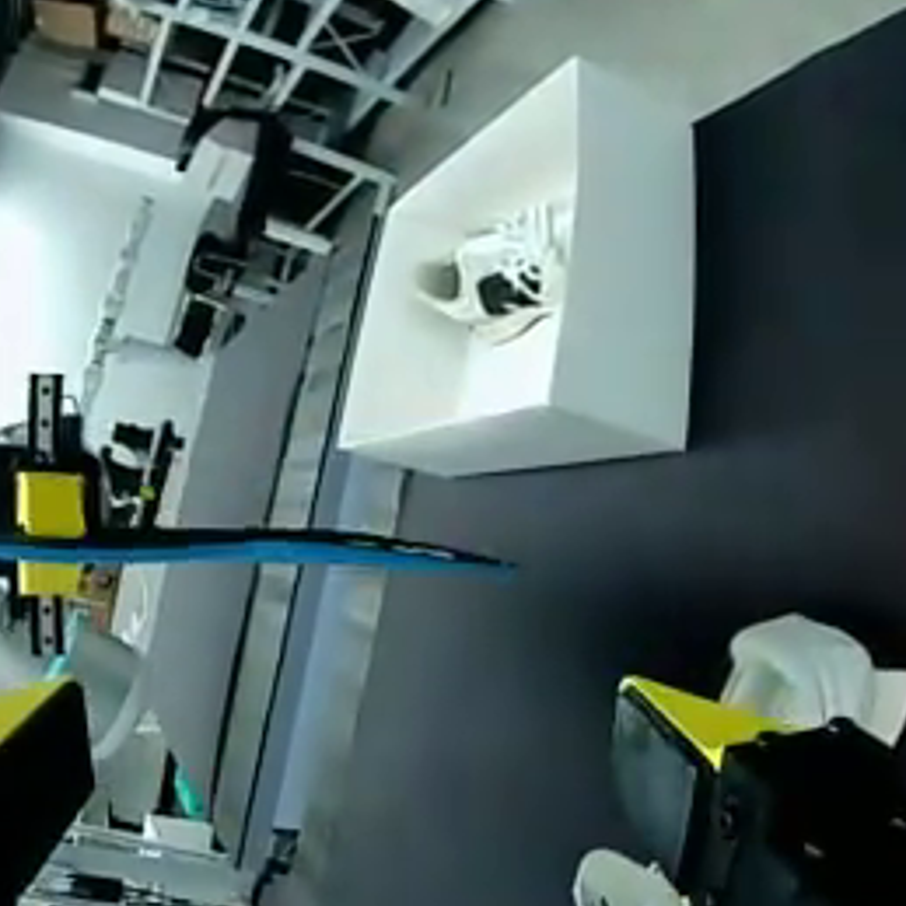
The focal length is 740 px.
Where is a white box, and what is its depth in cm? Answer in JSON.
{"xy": [592, 386], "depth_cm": 48.7}
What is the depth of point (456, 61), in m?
3.40
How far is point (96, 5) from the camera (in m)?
3.86
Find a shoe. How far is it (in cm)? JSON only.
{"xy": [498, 288], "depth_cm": 72.3}
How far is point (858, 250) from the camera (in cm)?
40.2
